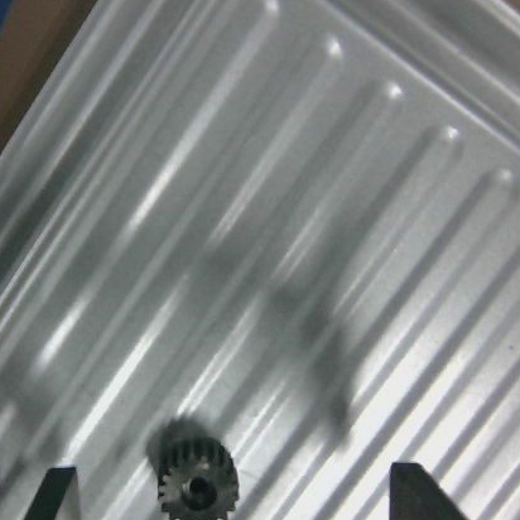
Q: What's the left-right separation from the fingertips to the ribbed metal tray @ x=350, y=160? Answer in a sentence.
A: Lining my fingers up with the ribbed metal tray @ x=350, y=160 takes a sideways move of 3 cm to the right.
